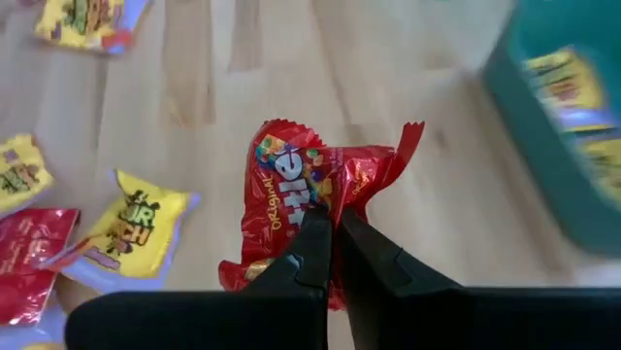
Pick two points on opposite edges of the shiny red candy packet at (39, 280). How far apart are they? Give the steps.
True size ≈ 6.6 cm
Opposite edges: (39, 209), (39, 319)
Size in pixels = 319 - 209 = 110 px
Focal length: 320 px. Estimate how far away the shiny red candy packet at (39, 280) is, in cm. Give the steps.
Depth = focal length * true size / size in pixels = 320 * 6.6 / 110 = 19.2 cm
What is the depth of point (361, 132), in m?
0.24
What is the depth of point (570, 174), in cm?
19.5
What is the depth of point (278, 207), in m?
0.11
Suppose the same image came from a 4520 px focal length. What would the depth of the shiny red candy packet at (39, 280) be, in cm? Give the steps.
Depth = focal length * true size / size in pixels = 4520 * 6.6 / 110 = 271.2 cm
